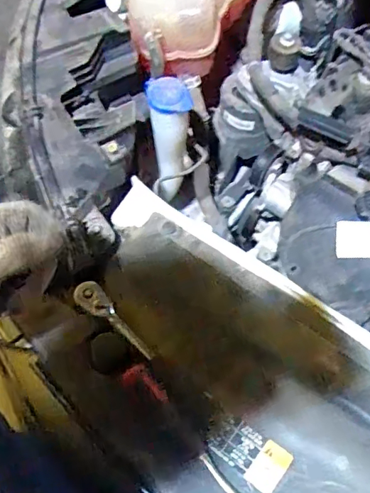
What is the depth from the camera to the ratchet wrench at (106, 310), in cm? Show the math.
Edges: (87, 281), (162, 403)
True size across the view ≈ 14.9 cm
Size in pixels = sqrt((162 - 87)^2 + (403 - 281)^2) = 143 px
Focal length ≈ 490 px
Depth = focal length * true size / size in pixels = 490 * 14.9 / 143 = 51.1 cm
